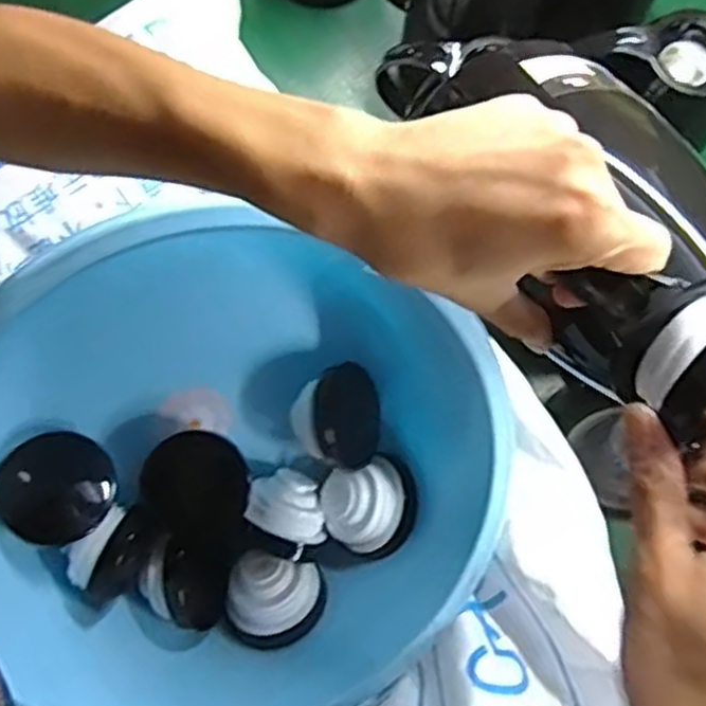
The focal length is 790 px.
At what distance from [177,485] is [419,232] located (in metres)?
0.369

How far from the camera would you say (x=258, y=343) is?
0.604m

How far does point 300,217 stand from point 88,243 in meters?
0.173

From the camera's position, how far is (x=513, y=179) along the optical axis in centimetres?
27.8

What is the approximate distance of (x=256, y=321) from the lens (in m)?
0.596

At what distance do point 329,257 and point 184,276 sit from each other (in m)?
0.107

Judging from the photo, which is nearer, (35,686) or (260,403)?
(35,686)

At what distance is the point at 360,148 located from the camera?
0.287 meters

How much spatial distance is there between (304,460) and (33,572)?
0.214 metres

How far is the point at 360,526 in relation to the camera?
0.602m

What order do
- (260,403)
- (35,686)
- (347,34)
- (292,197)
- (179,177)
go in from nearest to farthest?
(292,197), (179,177), (35,686), (260,403), (347,34)

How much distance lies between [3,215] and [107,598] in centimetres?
29.1

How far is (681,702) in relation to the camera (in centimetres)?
28.4

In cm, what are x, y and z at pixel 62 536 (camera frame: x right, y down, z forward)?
(-19.5, 12.1, 54.1)

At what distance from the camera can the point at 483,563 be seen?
0.568m

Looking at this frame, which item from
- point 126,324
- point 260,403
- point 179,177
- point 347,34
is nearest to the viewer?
point 179,177

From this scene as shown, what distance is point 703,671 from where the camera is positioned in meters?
0.281

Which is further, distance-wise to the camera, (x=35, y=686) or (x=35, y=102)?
(x=35, y=686)

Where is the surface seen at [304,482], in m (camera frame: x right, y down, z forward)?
(-0.038, 0.097, 0.621)

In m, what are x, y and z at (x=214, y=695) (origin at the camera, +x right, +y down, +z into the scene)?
(-0.098, 0.238, 0.582)

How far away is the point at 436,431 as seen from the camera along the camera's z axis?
24.36 inches

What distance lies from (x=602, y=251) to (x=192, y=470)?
391 millimetres
